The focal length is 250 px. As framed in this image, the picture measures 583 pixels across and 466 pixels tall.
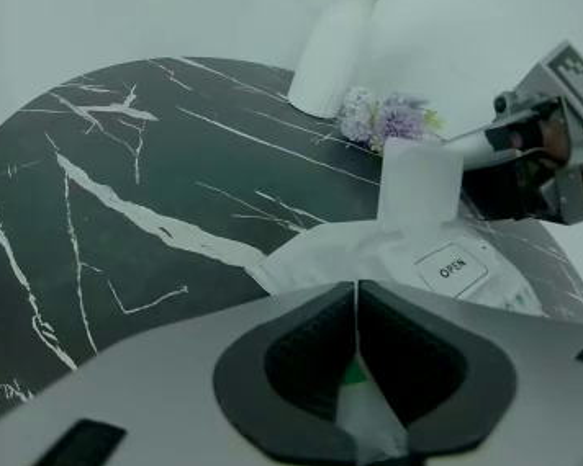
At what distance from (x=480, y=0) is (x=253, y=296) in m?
0.771

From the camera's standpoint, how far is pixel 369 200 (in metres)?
0.246

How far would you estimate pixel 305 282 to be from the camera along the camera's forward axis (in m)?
0.137

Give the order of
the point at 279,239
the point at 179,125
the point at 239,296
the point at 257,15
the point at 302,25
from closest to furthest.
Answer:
the point at 239,296, the point at 279,239, the point at 179,125, the point at 257,15, the point at 302,25

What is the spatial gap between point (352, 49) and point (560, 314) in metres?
0.457

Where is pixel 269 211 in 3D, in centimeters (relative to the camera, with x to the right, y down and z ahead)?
(-1.8, -1.7, 20.0)

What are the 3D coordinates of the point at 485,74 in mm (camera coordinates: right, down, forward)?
(456, -367, 383)

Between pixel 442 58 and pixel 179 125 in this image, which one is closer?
pixel 179 125

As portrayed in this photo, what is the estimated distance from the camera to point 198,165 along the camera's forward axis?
21.2cm

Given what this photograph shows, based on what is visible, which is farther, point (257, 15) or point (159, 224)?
point (257, 15)

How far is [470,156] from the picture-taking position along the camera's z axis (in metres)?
0.147

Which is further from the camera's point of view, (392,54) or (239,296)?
(392,54)

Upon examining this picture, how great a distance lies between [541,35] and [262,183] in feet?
2.185

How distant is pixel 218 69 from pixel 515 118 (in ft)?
1.490

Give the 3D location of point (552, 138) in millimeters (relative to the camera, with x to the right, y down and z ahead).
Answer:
(206, -64, 116)

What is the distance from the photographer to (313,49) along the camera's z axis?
0.296 m

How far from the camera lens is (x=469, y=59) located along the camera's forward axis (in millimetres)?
399

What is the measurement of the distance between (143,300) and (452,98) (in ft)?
2.308

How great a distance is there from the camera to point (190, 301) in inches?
5.53

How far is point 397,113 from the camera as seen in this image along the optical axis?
0.922ft

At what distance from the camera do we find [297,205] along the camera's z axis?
21.3 centimetres

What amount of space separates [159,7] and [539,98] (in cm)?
56.3

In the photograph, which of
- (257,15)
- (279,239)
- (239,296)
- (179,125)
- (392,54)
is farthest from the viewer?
(392,54)
